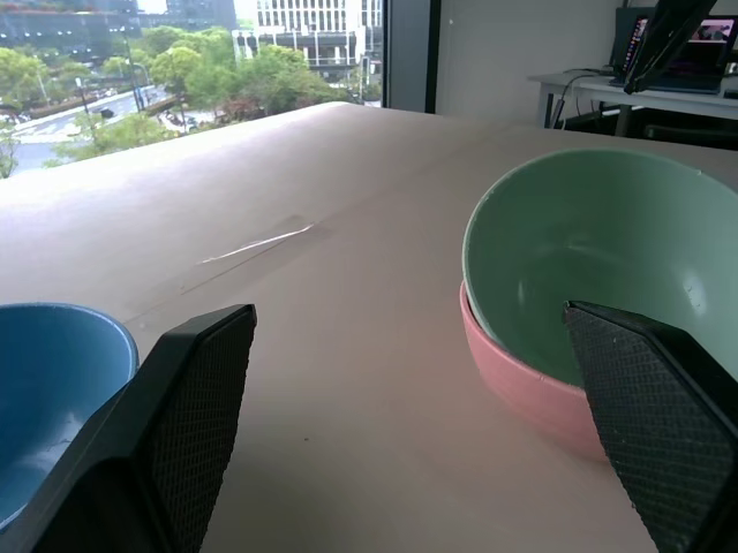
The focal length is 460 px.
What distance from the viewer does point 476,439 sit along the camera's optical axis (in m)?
0.20

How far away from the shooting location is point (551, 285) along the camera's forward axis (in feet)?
0.74

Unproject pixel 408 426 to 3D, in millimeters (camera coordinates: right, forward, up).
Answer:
(18, 208, -68)

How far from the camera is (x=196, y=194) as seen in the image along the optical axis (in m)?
0.47

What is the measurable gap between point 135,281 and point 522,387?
27.4cm

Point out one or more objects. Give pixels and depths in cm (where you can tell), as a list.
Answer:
- blue bowl (46, 381)
- green bowl (588, 259): 22.7 cm

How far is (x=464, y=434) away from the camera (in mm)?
203

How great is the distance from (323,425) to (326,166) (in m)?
0.39

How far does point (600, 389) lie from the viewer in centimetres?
8.8

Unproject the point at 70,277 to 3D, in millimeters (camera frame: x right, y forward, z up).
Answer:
(-218, 329, 0)

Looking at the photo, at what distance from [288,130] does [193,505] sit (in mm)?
695

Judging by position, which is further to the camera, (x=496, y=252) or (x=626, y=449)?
(x=496, y=252)

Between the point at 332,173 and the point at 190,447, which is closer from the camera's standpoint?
the point at 190,447

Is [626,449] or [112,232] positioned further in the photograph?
[112,232]

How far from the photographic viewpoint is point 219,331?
0.08 meters

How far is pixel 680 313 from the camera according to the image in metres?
0.20

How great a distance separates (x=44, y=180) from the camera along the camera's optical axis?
1.689ft

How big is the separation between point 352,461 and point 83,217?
1.227ft
